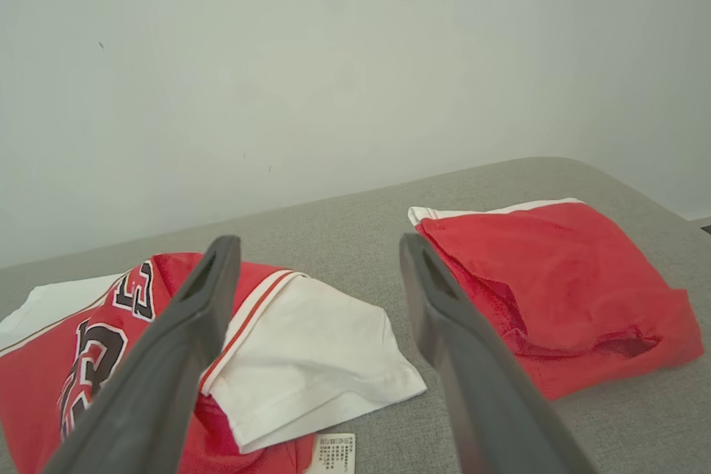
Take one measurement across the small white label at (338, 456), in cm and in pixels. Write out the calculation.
True size ≈ 2.4 cm
Endpoints: (312, 456), (354, 456)
Size in pixels = 354 - 312 = 42 px
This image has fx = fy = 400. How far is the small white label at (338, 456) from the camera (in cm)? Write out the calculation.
Distance from the camera = focal length · true size / size in pixels = 400 · 2.4 / 42 = 22.9 cm
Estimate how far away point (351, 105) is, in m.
0.611
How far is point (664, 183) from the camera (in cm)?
71.3
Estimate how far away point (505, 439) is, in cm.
6.1
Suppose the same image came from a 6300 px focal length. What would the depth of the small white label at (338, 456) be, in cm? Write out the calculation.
Distance from the camera = focal length · true size / size in pixels = 6300 · 2.4 / 42 = 360.0 cm
